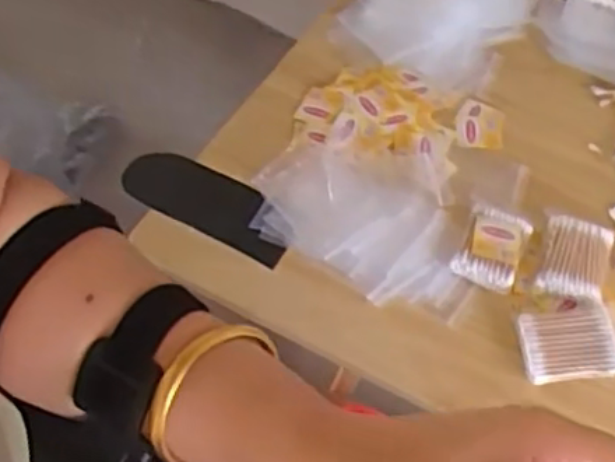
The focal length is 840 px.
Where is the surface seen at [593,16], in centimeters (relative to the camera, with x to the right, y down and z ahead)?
(29.1, -21.9, 84.5)

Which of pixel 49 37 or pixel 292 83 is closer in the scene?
pixel 292 83

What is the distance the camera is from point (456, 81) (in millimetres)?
791

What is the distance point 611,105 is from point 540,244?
18.5cm

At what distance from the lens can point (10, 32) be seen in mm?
1574

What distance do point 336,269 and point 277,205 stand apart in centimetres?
8.1

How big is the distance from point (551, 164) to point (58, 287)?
0.523 metres

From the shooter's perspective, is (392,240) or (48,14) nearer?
(392,240)

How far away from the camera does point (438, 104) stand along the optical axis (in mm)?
790

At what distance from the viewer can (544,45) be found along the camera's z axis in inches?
32.46

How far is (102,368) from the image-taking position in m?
0.347

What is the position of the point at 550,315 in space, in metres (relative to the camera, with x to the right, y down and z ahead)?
(0.188, 0.066, 0.645)

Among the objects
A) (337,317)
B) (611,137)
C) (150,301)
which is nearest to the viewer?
(150,301)

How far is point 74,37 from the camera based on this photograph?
1582 millimetres

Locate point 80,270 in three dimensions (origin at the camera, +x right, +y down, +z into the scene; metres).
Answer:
(-0.099, 0.017, 0.369)

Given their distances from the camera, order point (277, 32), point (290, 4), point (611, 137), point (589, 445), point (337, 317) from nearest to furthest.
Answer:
point (589, 445) → point (337, 317) → point (611, 137) → point (290, 4) → point (277, 32)

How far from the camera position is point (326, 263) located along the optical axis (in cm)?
67.6

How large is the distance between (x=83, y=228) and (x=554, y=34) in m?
0.591

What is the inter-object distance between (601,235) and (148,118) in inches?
38.12

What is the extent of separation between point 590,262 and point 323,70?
1.025 feet

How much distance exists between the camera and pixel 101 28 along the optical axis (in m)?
1.589

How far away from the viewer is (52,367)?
35.6 cm

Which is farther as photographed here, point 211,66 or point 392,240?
point 211,66
